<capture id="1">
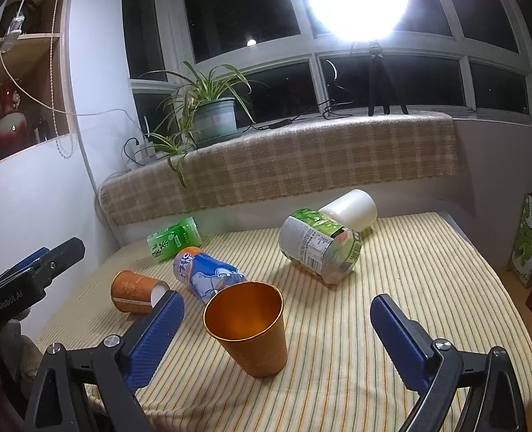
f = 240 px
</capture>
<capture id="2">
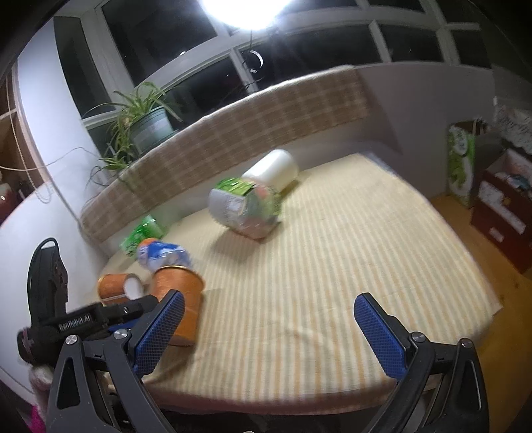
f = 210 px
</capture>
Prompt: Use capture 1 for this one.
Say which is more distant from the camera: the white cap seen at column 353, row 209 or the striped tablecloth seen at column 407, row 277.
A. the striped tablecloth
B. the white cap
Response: B

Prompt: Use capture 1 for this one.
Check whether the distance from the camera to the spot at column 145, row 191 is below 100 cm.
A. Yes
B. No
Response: A

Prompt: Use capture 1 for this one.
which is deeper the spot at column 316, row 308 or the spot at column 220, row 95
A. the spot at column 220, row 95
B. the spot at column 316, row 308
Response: A

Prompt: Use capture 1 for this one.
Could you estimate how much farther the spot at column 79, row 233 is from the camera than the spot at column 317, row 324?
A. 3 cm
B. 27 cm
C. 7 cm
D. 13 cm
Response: B

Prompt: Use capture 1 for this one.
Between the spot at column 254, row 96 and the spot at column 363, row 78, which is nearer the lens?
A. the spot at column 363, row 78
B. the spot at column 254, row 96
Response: A

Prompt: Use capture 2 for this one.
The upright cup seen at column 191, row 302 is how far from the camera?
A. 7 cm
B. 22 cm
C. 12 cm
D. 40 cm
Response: B

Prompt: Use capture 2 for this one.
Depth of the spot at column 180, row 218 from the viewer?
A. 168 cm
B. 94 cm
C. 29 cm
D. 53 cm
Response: D

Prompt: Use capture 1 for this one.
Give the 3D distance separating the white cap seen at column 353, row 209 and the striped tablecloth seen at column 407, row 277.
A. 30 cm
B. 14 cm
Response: B

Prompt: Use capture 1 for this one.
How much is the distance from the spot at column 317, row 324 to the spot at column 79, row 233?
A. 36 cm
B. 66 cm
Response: B

